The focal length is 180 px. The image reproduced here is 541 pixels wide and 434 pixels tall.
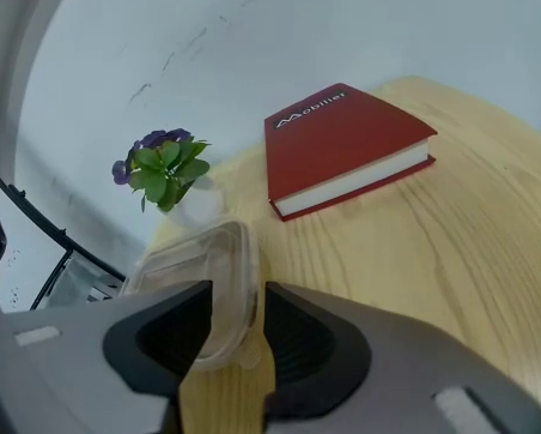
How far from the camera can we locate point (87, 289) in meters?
0.67

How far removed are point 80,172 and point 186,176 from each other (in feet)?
1.90

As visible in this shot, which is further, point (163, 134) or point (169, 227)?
point (169, 227)

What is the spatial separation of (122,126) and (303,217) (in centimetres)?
45.8

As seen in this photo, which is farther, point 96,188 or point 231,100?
point 96,188

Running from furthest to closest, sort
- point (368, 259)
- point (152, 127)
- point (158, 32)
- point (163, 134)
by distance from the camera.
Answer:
1. point (152, 127)
2. point (158, 32)
3. point (163, 134)
4. point (368, 259)

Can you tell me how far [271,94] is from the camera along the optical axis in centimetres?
30.1

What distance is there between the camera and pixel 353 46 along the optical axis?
0.24 meters

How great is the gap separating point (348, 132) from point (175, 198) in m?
0.19

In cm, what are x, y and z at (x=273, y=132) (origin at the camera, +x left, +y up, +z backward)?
(-0.7, 13.2, -26.5)

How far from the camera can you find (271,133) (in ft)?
0.88

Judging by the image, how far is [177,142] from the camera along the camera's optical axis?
16.5 centimetres

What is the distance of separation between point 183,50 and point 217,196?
0.936 feet

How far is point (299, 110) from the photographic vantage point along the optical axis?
275 mm

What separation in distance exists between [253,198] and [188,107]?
9.96 inches

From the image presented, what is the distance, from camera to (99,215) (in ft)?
1.75

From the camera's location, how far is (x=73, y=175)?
0.39m

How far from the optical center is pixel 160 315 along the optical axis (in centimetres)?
6.3

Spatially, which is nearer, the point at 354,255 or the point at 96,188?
the point at 354,255

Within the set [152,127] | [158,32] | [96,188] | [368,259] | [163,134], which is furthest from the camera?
[96,188]

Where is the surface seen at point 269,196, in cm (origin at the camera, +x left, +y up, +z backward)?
(0.0, 2.0, -17.6)

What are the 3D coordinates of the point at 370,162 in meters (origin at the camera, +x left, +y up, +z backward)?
(-0.085, 0.043, -0.141)

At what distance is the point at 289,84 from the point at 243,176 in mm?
199
